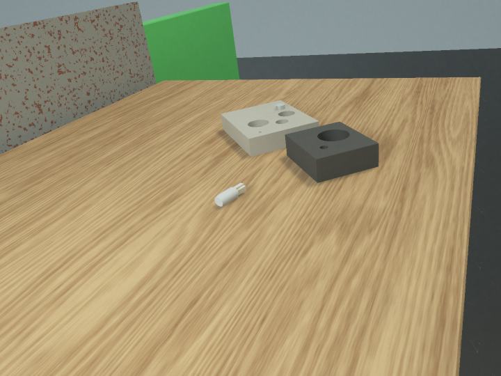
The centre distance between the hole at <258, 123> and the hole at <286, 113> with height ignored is 57 millimetres.
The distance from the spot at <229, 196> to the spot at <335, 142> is 159 millimetres.
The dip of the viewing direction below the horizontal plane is 27°.
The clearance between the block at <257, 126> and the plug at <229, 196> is 106 millimetres.
